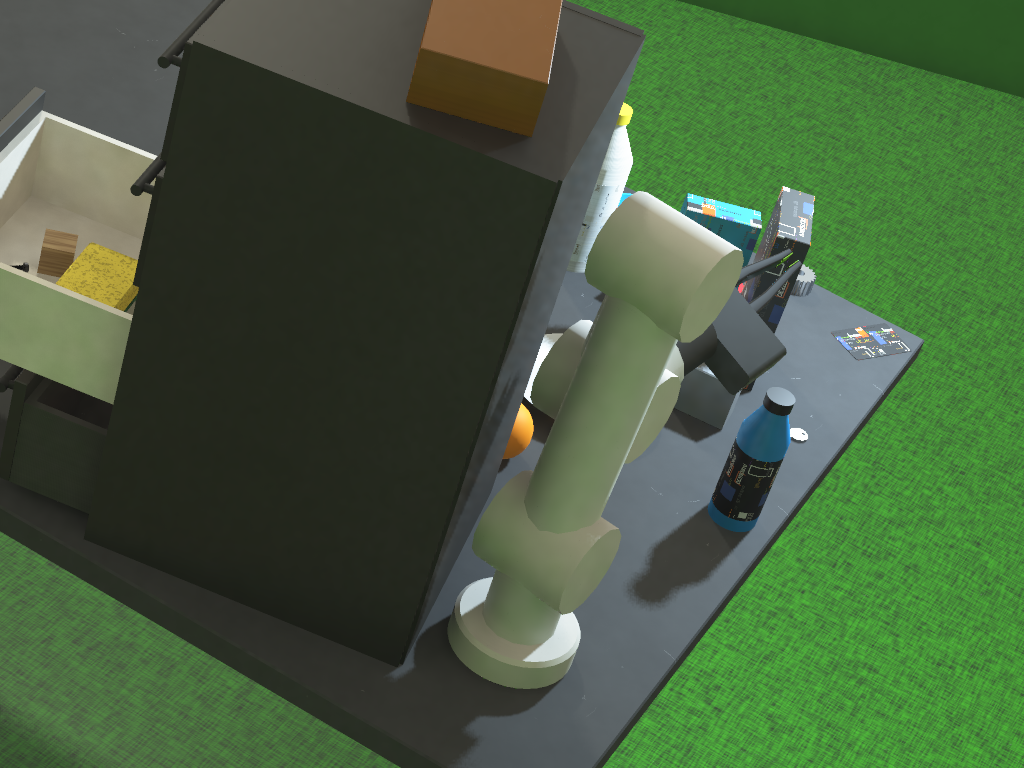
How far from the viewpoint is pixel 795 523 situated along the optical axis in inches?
166.72

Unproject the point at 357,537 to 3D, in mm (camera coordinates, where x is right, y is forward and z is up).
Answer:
(-137, 2280, -136)

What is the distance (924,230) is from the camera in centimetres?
510.8

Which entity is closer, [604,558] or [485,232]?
[485,232]

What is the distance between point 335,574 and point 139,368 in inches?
10.11

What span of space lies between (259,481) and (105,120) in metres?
0.800

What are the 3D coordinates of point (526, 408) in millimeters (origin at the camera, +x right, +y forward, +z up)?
(15, 2712, -26)

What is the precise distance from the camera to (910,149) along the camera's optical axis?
5359 mm

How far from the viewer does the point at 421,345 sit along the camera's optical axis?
2.152 meters

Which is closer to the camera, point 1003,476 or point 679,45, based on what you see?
point 1003,476

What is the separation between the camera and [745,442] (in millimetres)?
2584

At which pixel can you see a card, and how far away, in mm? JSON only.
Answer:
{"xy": [871, 341], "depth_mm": 2992}

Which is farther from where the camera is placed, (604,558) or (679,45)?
(679,45)

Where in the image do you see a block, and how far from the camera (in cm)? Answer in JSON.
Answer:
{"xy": [705, 397], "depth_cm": 276.0}

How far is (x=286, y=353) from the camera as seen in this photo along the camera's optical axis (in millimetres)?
2195

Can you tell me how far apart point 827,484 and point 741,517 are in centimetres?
174.2

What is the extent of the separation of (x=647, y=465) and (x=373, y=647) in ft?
1.528

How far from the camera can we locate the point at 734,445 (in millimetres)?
2604

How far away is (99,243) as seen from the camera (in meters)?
2.488
